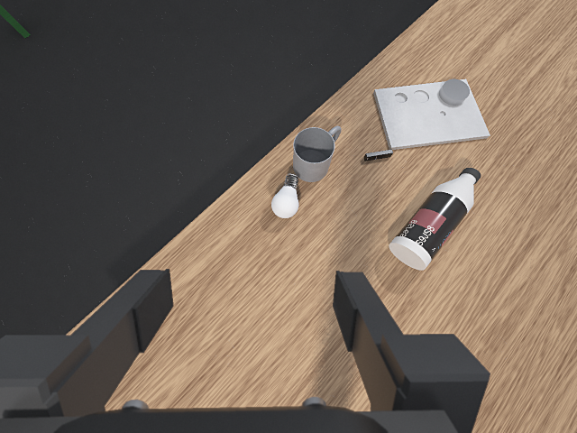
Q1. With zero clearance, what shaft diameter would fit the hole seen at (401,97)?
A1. 3cm.

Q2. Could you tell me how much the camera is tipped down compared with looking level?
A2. 73°.

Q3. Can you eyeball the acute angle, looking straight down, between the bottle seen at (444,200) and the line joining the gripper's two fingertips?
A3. 48°.

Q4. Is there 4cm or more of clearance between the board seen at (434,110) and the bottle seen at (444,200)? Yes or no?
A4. Yes.

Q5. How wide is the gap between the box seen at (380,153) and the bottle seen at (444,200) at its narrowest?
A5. 10cm.

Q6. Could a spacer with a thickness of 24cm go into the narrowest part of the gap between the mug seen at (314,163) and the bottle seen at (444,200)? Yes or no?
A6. No.

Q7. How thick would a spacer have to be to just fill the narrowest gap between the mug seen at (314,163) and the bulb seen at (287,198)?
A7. 1cm.

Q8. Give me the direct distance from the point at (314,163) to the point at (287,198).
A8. 7cm.

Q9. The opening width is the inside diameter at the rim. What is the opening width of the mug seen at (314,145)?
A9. 7cm.

